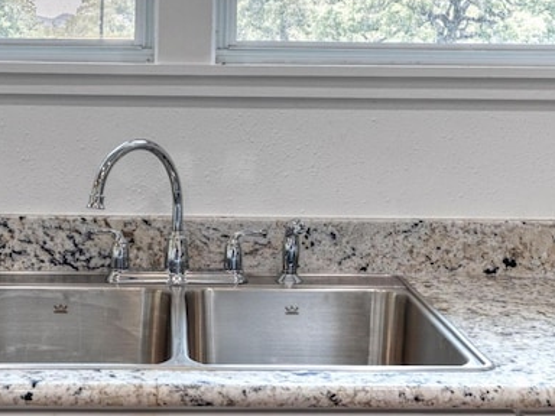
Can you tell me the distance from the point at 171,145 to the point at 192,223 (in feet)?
0.55

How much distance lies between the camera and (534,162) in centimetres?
148

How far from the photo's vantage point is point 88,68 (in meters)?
1.35

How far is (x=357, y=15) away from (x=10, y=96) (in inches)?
30.1

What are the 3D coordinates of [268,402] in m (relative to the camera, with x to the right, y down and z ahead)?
(-0.01, 0.22, 0.79)

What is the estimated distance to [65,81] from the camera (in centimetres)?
136

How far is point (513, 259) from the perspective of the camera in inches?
57.2

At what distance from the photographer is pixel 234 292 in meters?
1.31

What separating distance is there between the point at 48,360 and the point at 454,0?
114 centimetres

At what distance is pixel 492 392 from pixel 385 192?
2.26 feet

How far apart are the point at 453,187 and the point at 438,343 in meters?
0.47

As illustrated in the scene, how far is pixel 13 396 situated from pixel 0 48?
93 centimetres

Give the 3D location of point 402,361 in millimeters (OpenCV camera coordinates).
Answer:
(224, 277, 1287)

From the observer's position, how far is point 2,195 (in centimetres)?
138

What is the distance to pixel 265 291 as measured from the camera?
4.33 feet

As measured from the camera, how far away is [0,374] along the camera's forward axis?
79 centimetres

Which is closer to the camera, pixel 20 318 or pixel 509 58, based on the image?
pixel 20 318

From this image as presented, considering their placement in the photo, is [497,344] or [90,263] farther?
[90,263]

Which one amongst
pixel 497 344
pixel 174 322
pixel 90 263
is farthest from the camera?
pixel 90 263

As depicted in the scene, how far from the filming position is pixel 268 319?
4.34 feet

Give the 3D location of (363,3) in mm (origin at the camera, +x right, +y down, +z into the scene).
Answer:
(188, -450, 1522)

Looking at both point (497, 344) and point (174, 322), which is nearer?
point (497, 344)

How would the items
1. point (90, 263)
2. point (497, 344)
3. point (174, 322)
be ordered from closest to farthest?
point (497, 344) → point (174, 322) → point (90, 263)
